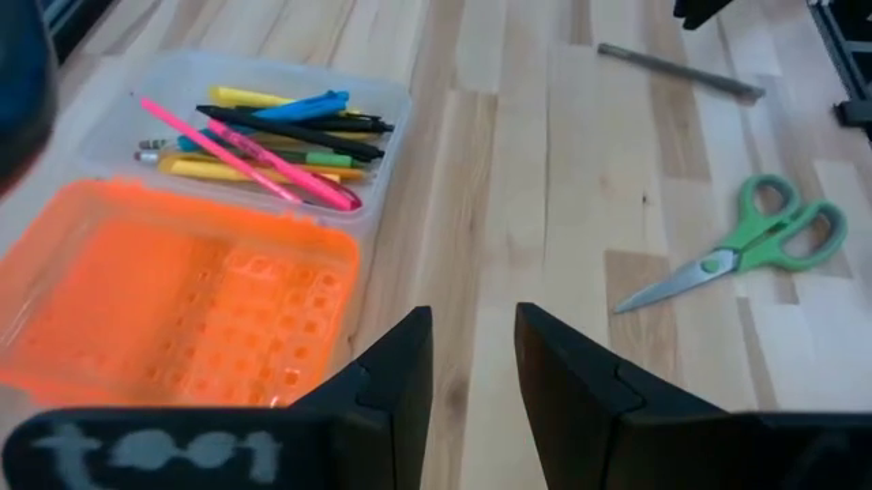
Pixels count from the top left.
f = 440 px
L/R of the pink pen at (150, 104) w.r.t. gripper = left
lateral move to align with the blue pen at (329, 104) (inches) = 4 left
fingertips → the green-handled scissors at (750, 249) (inches) = 12
end effector approach offset of the blue pen at (329, 104) (inches) = 11
up-down alignment to the pink pen at (150, 104), tool frame (inches) = 2 up
